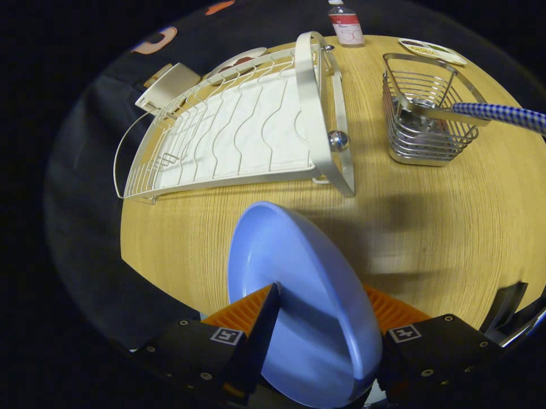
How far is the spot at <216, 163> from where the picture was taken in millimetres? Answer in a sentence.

It's about 252 mm away.

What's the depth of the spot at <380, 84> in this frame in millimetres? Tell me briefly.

Estimated at 176 mm.

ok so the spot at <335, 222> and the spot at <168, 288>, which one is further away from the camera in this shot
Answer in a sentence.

The more distant is the spot at <168, 288>.

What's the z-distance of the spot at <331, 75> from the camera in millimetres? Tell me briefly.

Looks like 203 mm.

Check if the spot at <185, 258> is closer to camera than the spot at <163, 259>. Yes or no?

yes

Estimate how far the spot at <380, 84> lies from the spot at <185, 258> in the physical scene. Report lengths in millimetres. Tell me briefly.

Around 412 mm, point to point.

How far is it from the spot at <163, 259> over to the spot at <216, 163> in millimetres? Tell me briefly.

roughly 232 mm

